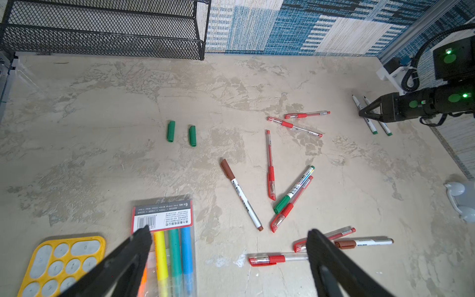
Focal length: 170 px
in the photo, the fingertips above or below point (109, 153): below
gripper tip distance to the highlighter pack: 21.6 cm
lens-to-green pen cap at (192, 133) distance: 34.7 cm
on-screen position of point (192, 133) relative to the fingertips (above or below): above
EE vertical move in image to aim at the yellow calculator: down
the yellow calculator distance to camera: 22.6 cm
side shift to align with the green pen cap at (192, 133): 7.8 cm left
